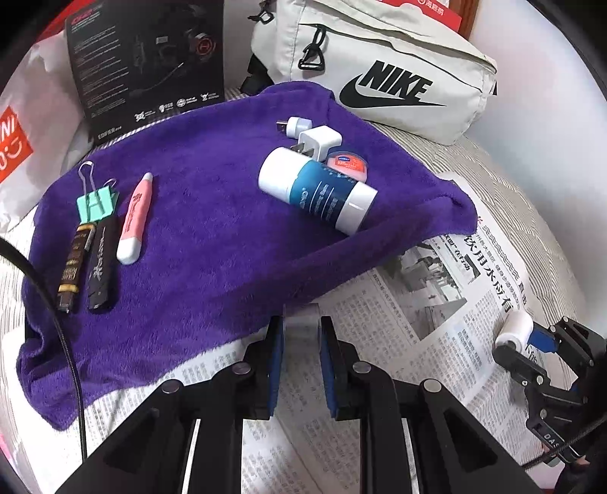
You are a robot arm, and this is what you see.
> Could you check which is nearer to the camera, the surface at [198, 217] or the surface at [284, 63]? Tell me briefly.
Closer: the surface at [198, 217]
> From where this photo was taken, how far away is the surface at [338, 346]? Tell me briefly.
About 9.2 centimetres.
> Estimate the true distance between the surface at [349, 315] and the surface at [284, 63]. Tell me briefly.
Approximately 29.2 centimetres.
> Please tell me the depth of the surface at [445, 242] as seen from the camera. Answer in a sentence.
I'd estimate 17.3 centimetres.
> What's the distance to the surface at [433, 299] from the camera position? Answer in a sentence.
The depth is 14.6 centimetres.
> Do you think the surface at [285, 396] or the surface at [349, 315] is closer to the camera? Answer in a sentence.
The surface at [285, 396] is closer.
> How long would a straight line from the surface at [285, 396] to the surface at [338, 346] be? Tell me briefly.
roughly 4.6 centimetres
